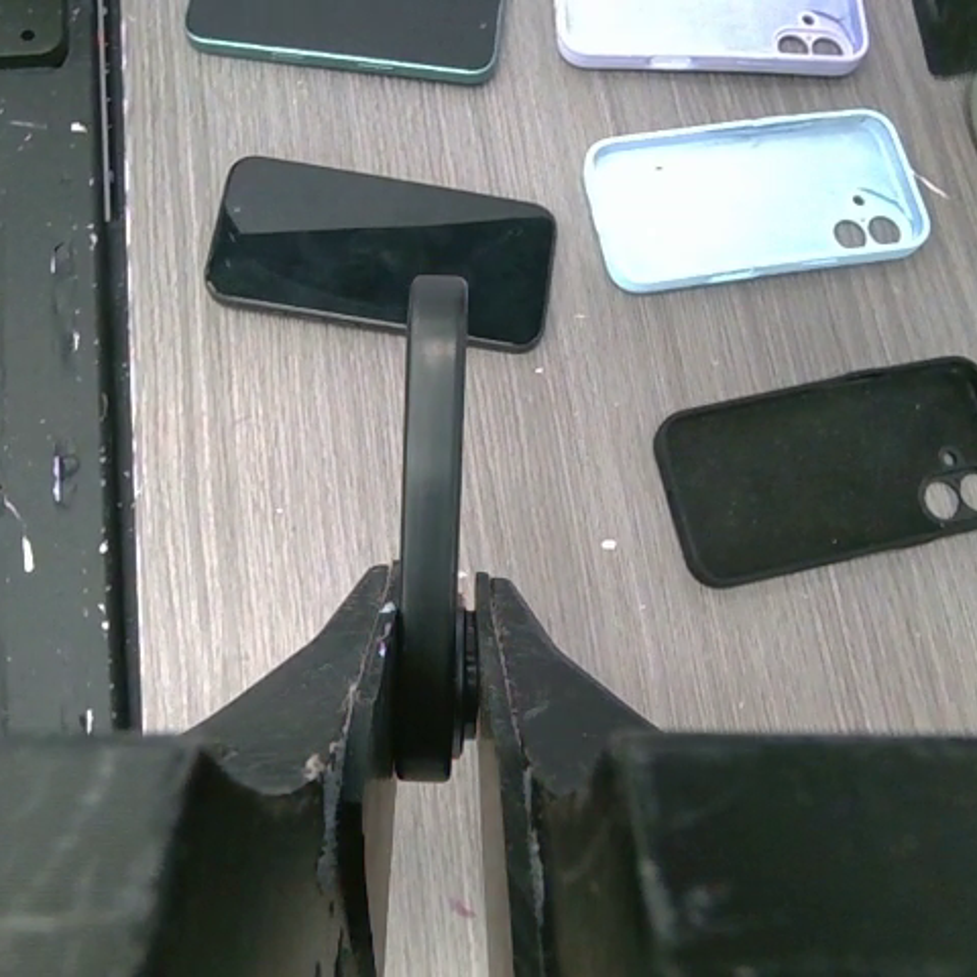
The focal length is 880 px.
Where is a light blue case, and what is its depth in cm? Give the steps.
Location: (729, 202)
Opposite edges: (595, 219), (914, 179)
Size in pixels = √((914 − 595)² + (219 − 179)²) = 321 px
True size ≈ 15.3 cm
Depth = focal length × true size ÷ size in pixels = 880 × 15.3 ÷ 321 = 41.9 cm
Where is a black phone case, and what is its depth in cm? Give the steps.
Location: (802, 469)
Opposite edges: (821, 382), (860, 554)
Size in pixels = √((860 − 821)² + (554 − 382)²) = 176 px
True size ≈ 7.6 cm
Depth = focal length × true size ÷ size in pixels = 880 × 7.6 ÷ 176 = 38.0 cm
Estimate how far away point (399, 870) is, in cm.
32.7
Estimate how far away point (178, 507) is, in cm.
35.7
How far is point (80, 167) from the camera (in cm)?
39.1
